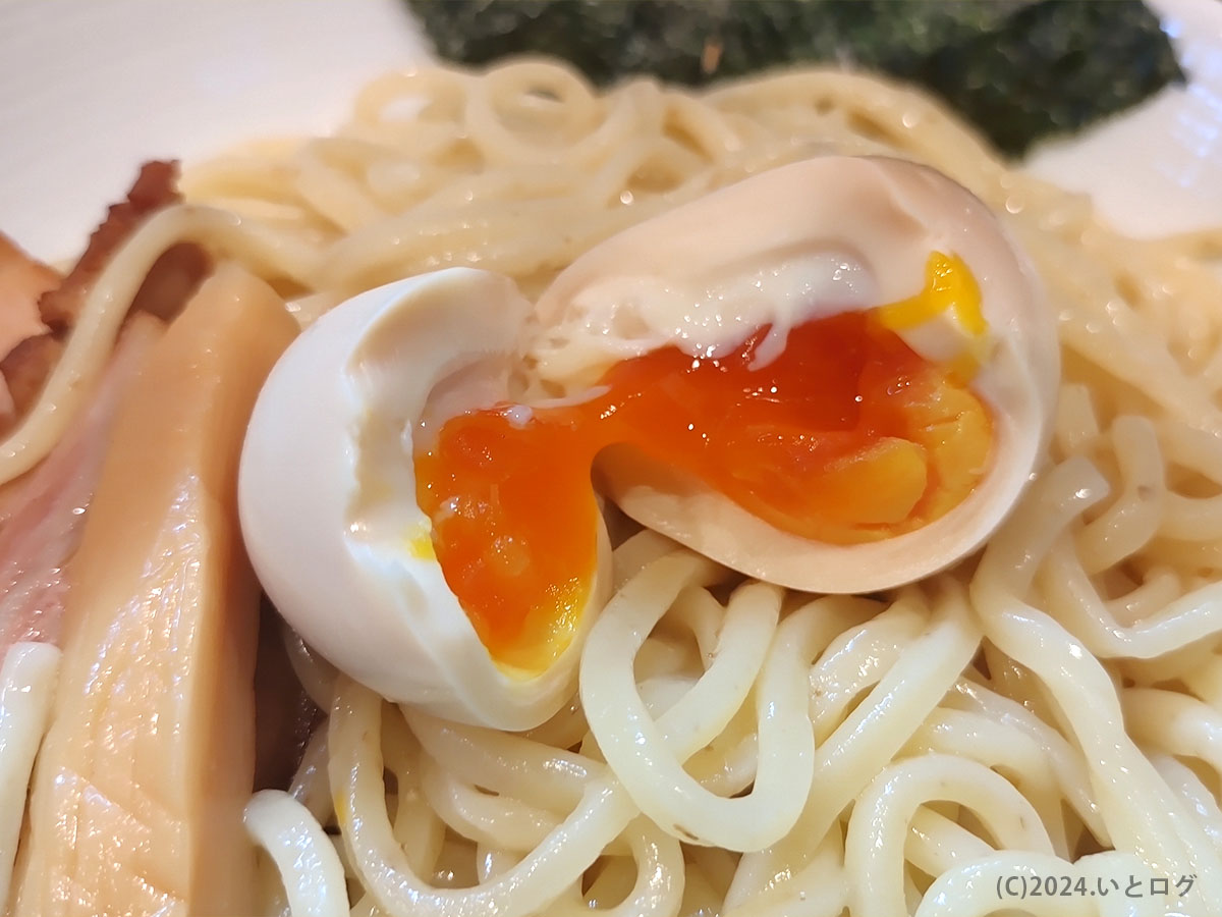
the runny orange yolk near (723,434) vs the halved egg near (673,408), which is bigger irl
the halved egg

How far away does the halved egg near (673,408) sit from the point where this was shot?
13.9 cm

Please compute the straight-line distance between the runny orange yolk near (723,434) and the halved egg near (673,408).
0.5 cm

